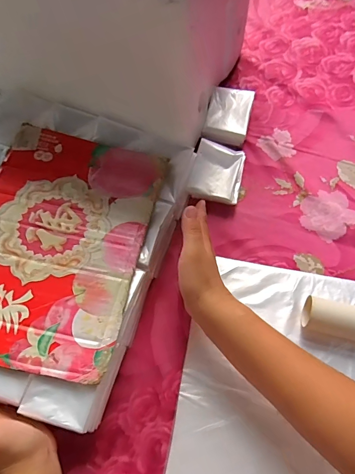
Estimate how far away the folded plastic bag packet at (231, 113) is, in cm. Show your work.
Edge pixels: (233, 88), (221, 144)
True size: about 8.7 cm
Size in pixels = sqrt((233 - 221)^2 + (144 - 88)^2) = 57 px
Focal length: about 340 px
Distance = focal length * true size / size in pixels = 340 * 8.7 / 57 = 51.9 cm
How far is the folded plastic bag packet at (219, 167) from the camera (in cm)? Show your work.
Edge pixels: (223, 145), (210, 201)
True size: about 8.1 cm
Size in pixels = sqrt((223 - 210)^2 + (201 - 145)^2) = 57 px
Distance = focal length * true size / size in pixels = 340 * 8.1 / 57 = 48.3 cm
